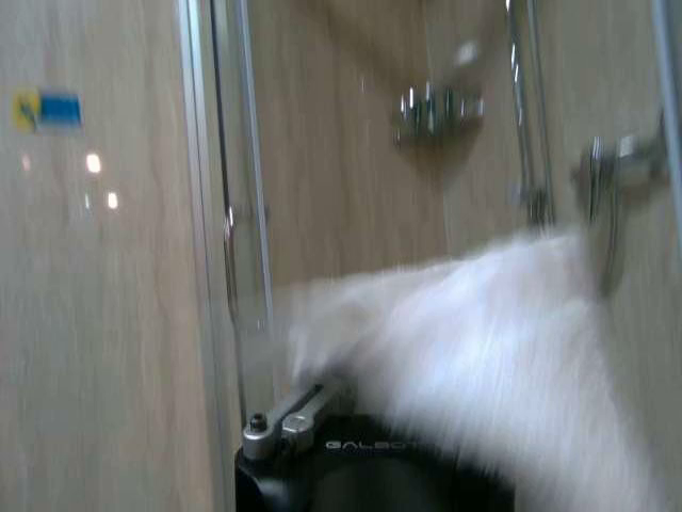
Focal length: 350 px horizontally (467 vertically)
From this vantage point, how far off is point (302, 220) (cm)? Answer in a sentence.

That's 104.5 cm.

Quick one: point (293, 201) nearer the lens than point (403, 24)? Yes or no?

Yes

For this photo, is point (478, 188) or point (232, 429) closer to the camera? Answer in a sentence.

Point (232, 429) is nearer.

I'd like the distance from the camera to point (372, 170). Use cm. Tell me briefly.

Estimated at 117.2 cm.

Along the viewing direction, how far away is point (372, 196) (cm)? Answer in a sentence.

It's 116.5 cm away.

Distance between point (478, 188) and point (372, 196) please
Use cm. Tell me briefly.

About 35.4 cm, straight-line.

